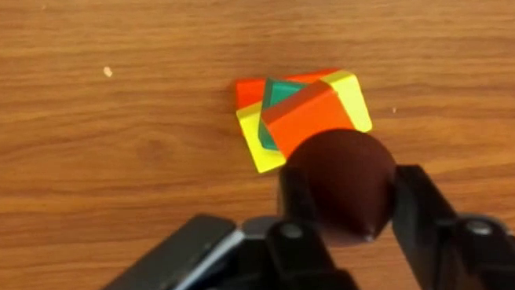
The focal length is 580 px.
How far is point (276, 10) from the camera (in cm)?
31.8
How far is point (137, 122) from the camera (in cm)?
32.5
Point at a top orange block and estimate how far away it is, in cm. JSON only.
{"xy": [307, 117], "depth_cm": 21.8}
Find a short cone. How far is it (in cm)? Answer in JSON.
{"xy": [348, 169], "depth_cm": 17.0}
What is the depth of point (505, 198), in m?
0.348
